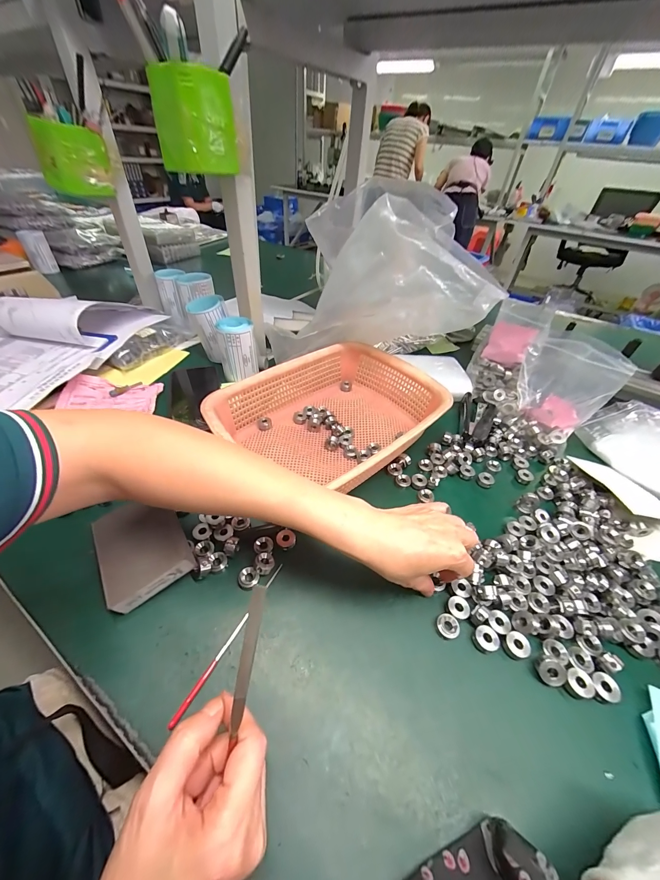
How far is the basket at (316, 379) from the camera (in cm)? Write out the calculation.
Endpoints: (201, 412), (452, 400)
True size ≈ 35.0 cm
Size in pixels = √((452 − 201)² + (412 − 400)²) = 251 px
Focal length ≈ 310 px
Distance from the camera = focal length × true size / size in pixels = 310 × 35.0 / 251 = 43.2 cm
